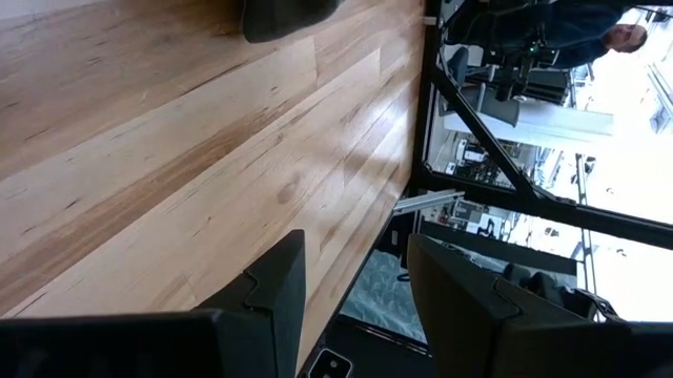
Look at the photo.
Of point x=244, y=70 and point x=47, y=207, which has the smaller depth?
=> Point x=47, y=207, by the look of it.
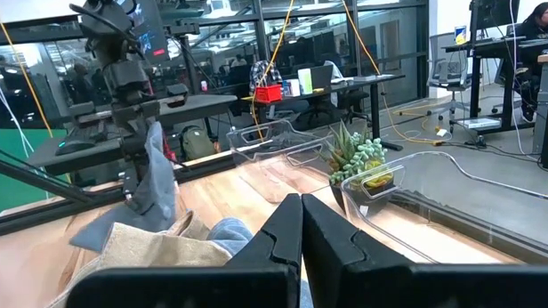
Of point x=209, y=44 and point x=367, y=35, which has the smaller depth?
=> Point x=209, y=44, by the look of it.
